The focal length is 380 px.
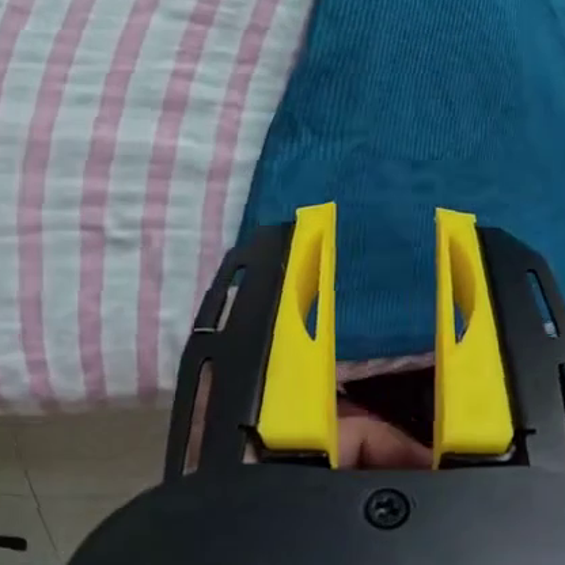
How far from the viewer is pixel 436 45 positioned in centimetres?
24.0

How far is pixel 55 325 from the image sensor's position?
0.669 feet

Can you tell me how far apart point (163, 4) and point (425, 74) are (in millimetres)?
192

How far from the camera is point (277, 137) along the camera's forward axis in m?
0.221

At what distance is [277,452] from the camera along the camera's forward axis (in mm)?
71

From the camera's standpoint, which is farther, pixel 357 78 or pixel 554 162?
pixel 554 162

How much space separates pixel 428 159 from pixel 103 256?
0.781 ft

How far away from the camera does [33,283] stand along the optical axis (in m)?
0.192

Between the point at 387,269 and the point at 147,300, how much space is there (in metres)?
0.172

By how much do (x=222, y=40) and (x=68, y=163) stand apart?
4.34 inches

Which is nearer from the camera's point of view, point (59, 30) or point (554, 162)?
point (59, 30)

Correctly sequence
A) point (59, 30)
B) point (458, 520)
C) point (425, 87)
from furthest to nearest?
point (425, 87), point (59, 30), point (458, 520)

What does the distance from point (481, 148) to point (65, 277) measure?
33.2cm

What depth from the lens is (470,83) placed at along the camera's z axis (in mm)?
265

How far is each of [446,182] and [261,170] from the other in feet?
0.531

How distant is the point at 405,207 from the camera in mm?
276

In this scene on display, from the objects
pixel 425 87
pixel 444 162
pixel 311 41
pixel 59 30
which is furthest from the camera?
pixel 444 162

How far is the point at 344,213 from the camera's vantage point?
0.835 feet

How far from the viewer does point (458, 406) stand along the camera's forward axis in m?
0.066

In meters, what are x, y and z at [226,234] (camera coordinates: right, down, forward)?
(-0.034, -0.028, 0.231)

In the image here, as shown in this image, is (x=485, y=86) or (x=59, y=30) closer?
(x=59, y=30)

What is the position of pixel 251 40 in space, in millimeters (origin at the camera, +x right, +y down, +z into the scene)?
(-25, -142, 201)

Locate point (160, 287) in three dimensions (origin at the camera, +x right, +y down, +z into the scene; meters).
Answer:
(-0.072, 0.004, 0.225)
